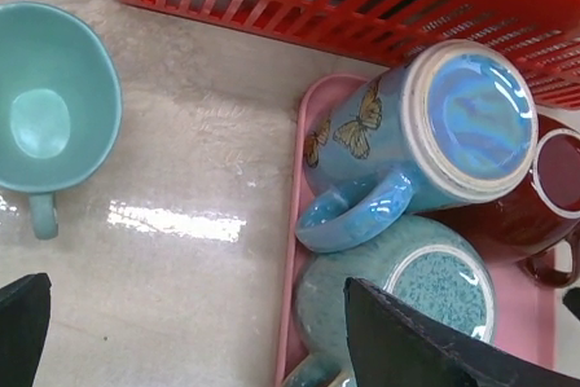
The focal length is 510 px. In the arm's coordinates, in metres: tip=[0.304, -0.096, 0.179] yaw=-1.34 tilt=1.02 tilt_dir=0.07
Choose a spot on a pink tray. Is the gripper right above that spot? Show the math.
Pink tray: at (523, 335)
Spot straight below the gripper: (135, 287)
Gap right in the image ≈ 0.289 m
Gap up in the image ≈ -0.037 m
Image right, in the arm's axes = (cos(yaw), sin(yaw)) = (cos(-1.34), sin(-1.34)) = (0.229, -0.973)
Image up, in the arm's axes = (-sin(yaw), cos(yaw)) = (0.973, 0.229)
Move = gap right · image right + gap up · image up = 0.289 · (0.229, -0.973) + (-0.037) · (0.973, 0.229) = (0.030, -0.290) m
New position = tip + move = (0.304, -0.096) + (0.030, -0.290) = (0.334, -0.386) m
Distance to move = √(0.030² + (-0.290)²) = 0.292 m
Lined up (within 0.02 m)? 0.292 ≥ 0.02, so no
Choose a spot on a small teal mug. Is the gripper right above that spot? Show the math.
Small teal mug: at (26, 84)
Spot straight below the gripper: (135, 287)
Gap right in the image ≈ -0.068 m
Gap up in the image ≈ 0.114 m
Image right, in the arm's axes = (cos(yaw), sin(yaw)) = (cos(-1.34), sin(-1.34)) = (0.229, -0.973)
Image up, in the arm's axes = (-sin(yaw), cos(yaw)) = (0.973, 0.229)
Move = gap right · image right + gap up · image up = -0.068 · (0.229, -0.973) + 0.114 · (0.973, 0.229) = (0.095, 0.092) m
New position = tip + move = (0.304, -0.096) + (0.095, 0.092) = (0.399, -0.004) m
Distance to move = √(0.095² + 0.092²) = 0.132 m
Lined up (within 0.02 m)? 0.132 ≥ 0.02, so no
